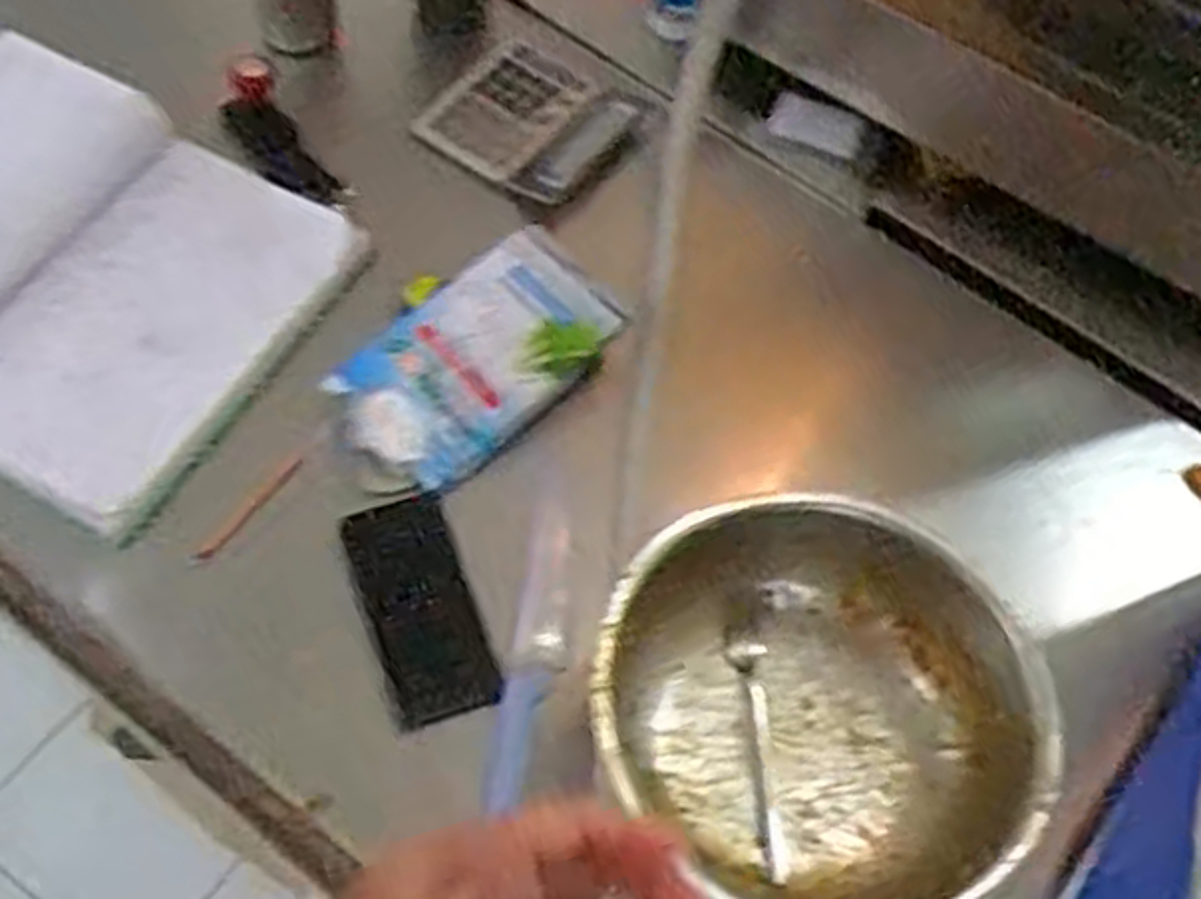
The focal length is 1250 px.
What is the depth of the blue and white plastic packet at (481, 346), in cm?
93.3
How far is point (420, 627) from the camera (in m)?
0.87
